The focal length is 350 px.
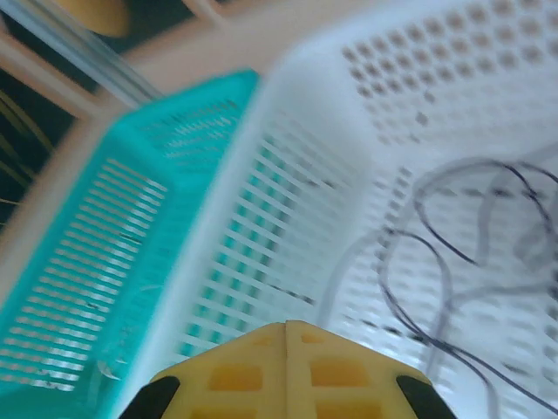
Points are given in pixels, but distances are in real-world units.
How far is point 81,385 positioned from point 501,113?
449mm

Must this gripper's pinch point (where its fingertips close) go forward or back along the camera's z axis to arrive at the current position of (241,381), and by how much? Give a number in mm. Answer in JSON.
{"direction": "back", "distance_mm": 22}

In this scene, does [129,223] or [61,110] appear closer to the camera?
[129,223]

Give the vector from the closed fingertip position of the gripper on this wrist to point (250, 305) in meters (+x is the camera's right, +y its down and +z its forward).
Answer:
(-0.019, 0.022, 0.116)

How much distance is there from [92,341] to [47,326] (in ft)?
0.161

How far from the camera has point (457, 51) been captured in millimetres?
189

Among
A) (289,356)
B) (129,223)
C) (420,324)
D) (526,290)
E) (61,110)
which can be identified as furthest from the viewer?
(61,110)

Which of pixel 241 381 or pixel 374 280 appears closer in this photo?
pixel 241 381

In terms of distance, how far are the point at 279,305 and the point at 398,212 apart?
0.104 metres

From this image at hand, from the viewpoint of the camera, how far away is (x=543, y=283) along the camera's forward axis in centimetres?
17.4

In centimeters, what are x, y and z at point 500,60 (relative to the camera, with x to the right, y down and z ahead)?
(11.9, -8.2, 18.3)

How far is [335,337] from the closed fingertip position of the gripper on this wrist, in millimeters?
19

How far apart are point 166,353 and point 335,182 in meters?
0.158

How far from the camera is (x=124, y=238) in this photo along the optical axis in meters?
0.411

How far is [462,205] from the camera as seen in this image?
0.709ft

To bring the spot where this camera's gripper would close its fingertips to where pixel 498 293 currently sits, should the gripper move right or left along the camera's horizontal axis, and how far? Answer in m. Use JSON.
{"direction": "right", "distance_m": 0.116}

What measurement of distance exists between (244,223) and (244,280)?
0.114ft

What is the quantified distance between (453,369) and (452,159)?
0.133 m

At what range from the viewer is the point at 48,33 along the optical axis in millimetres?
482

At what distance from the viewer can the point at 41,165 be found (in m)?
0.502

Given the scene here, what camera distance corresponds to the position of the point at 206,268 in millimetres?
193

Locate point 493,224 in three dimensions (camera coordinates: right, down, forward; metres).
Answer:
(0.126, 0.007, 0.200)

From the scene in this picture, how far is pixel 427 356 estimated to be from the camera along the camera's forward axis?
18.9cm

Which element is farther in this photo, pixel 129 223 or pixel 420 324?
pixel 129 223

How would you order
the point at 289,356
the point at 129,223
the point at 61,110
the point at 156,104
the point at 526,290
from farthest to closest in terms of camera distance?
the point at 61,110 > the point at 129,223 > the point at 156,104 > the point at 526,290 > the point at 289,356

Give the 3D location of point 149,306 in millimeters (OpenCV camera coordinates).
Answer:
(-137, 99, 363)

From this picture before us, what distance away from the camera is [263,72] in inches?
16.51
